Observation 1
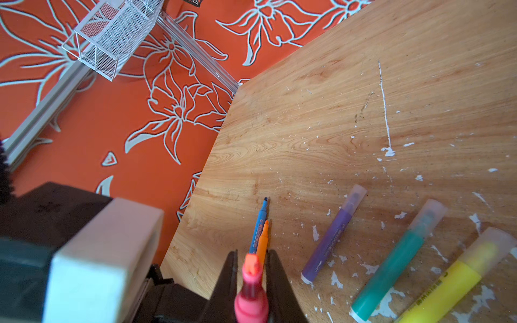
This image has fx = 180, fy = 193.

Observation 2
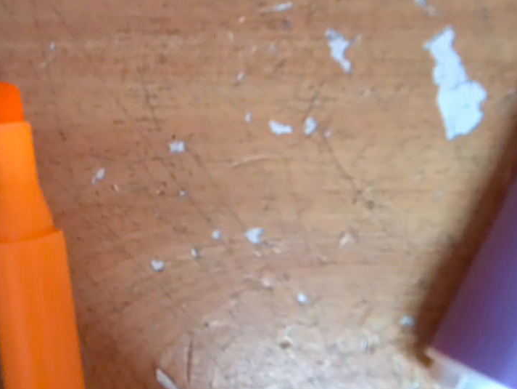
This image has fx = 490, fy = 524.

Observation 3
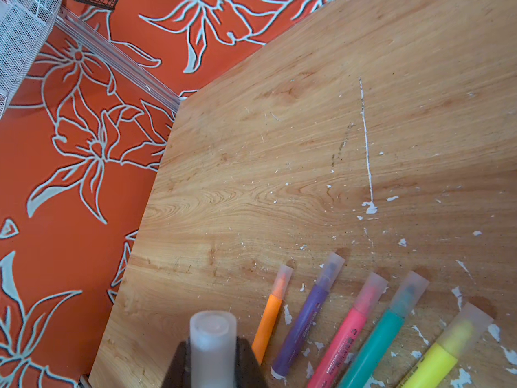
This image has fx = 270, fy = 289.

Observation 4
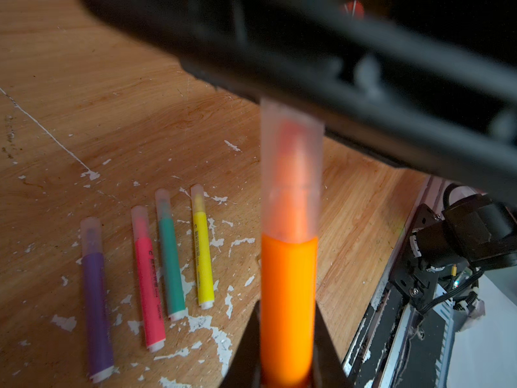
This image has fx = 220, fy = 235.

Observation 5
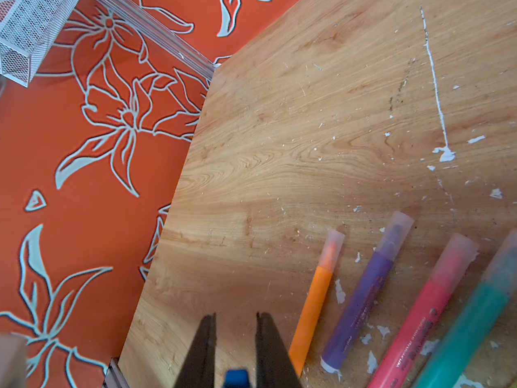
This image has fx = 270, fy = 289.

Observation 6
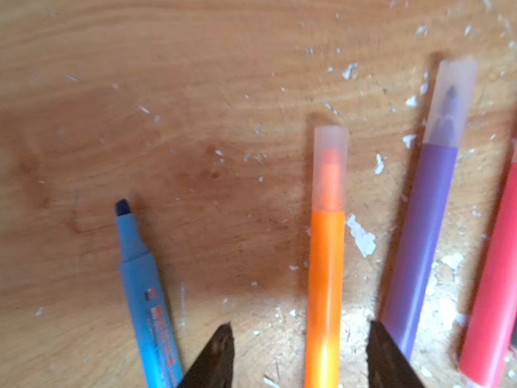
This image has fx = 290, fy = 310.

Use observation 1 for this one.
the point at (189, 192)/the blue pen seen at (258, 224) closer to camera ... The blue pen seen at (258, 224)
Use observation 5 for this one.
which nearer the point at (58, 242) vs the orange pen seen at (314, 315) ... The orange pen seen at (314, 315)
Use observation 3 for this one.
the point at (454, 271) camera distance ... 0.243m
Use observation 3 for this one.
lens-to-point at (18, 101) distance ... 0.533m
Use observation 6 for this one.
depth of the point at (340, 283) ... 0.128m
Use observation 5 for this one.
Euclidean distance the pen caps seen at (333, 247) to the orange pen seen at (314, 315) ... 0.061m
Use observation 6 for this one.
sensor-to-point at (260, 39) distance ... 0.136m
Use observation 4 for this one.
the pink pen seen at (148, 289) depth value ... 0.226m
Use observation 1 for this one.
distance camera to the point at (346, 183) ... 0.257m
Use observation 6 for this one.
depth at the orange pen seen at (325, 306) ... 0.128m
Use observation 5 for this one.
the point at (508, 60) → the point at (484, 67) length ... 0.014m
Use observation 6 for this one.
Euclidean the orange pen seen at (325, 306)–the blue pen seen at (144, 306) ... 0.082m
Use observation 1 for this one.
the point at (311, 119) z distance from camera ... 0.366m
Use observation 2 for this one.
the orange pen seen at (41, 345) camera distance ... 0.077m
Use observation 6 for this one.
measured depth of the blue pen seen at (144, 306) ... 0.141m
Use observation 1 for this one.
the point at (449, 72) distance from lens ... 0.226m
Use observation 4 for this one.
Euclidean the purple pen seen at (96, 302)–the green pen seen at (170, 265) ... 0.062m
